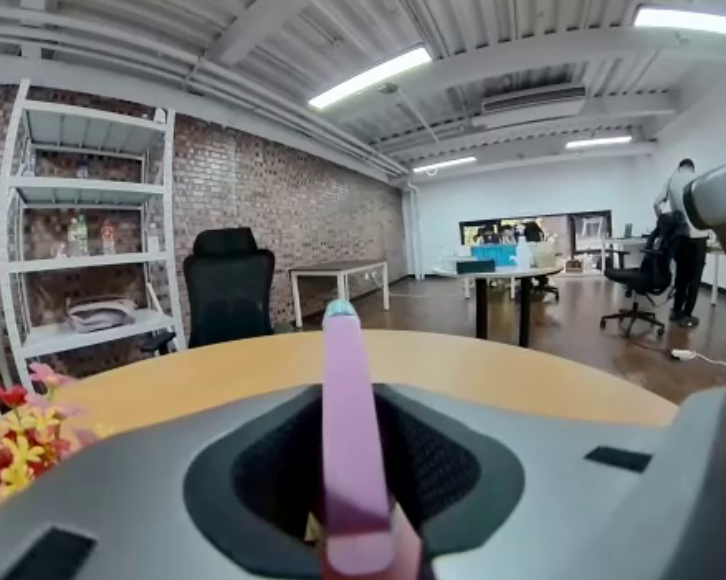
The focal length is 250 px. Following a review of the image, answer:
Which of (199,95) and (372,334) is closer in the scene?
(372,334)

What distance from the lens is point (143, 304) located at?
1559mm

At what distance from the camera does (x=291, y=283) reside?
2.91 m

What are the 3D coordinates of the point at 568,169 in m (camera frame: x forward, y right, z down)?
(3.695, 3.963, -2.180)

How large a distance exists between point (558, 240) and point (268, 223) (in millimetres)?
5137

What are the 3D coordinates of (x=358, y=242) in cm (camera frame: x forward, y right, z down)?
(409.3, -7.9, -79.9)

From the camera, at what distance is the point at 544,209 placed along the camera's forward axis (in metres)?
4.10

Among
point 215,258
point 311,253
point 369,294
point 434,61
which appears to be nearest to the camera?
point 215,258

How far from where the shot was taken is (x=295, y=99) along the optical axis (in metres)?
2.50

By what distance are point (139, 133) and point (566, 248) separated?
6.27 meters

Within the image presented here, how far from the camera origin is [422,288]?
175.62 inches

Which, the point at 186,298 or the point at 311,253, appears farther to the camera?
the point at 311,253

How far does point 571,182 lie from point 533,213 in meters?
0.99

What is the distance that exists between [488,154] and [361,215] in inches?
109.53

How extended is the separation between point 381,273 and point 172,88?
419.9 centimetres

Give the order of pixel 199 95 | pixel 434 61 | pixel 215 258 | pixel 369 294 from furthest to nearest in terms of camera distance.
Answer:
pixel 369 294
pixel 434 61
pixel 199 95
pixel 215 258

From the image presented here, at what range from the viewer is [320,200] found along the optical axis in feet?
10.68

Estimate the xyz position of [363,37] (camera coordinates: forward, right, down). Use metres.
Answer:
(1.624, 0.035, -2.312)

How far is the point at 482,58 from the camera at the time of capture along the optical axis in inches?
68.99

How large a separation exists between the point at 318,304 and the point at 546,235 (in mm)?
4467

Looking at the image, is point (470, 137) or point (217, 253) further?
point (470, 137)

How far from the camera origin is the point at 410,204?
519.1cm

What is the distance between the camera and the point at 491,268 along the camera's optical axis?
1.60 m
